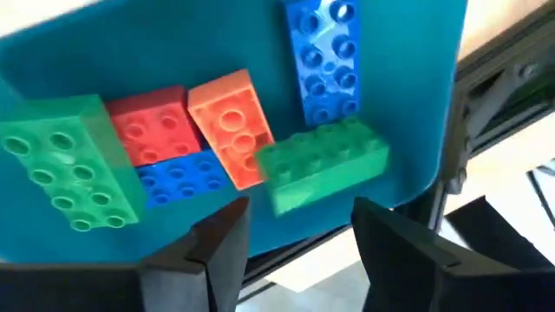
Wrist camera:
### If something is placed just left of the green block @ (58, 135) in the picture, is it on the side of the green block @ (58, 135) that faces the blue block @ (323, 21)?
no

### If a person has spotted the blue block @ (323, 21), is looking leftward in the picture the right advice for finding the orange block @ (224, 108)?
yes

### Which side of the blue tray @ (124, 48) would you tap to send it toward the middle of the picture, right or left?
left

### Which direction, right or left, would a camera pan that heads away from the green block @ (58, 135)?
right

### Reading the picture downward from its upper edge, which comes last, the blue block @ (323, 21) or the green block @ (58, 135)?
the green block

